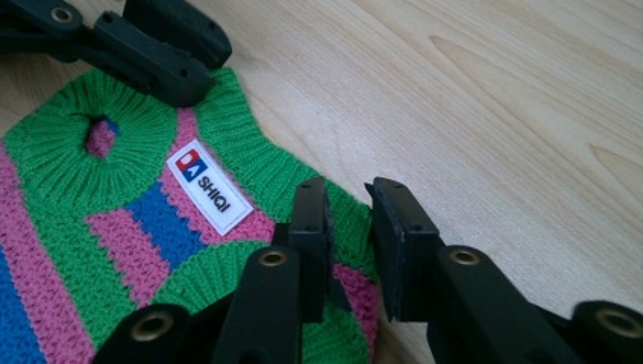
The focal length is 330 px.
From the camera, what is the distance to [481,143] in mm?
122

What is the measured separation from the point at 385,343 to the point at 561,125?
0.334 ft

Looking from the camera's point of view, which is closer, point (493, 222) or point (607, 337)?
point (607, 337)

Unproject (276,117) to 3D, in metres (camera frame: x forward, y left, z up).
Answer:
(0.137, 0.018, 0.027)

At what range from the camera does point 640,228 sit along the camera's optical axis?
4.09 inches

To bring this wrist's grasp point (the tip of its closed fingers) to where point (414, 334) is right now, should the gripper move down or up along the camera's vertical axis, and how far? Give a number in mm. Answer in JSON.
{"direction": "down", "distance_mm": 40}

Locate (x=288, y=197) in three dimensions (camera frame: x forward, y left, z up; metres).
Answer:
(0.099, 0.010, -0.005)

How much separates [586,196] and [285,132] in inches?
4.28

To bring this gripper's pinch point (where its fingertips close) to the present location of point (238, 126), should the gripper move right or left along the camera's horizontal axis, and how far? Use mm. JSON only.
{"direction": "left", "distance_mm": 41}

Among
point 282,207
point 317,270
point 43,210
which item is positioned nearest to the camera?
point 317,270

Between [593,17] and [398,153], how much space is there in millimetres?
108

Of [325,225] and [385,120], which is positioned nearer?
[325,225]

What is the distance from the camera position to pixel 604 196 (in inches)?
4.30

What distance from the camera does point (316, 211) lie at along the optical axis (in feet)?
0.252

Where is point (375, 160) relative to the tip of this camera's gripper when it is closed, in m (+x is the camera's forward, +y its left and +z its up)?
(0.011, -0.012, 0.015)

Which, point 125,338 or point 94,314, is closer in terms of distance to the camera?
point 125,338

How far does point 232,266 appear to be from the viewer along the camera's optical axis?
0.339 ft

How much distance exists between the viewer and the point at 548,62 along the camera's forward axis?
13.3cm

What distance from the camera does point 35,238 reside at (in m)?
0.117

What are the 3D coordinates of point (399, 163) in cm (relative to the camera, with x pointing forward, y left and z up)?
(12.2, -2.9, 0.7)

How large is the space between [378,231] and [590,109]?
0.334 feet

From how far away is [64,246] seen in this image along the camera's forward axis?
11.5 cm

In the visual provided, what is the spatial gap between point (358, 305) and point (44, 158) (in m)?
0.133

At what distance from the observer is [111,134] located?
134 millimetres

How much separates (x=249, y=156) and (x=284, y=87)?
3.9cm

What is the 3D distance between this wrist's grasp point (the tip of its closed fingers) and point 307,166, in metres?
0.021

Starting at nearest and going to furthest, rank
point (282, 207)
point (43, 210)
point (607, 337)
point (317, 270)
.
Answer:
point (607, 337) → point (317, 270) → point (282, 207) → point (43, 210)
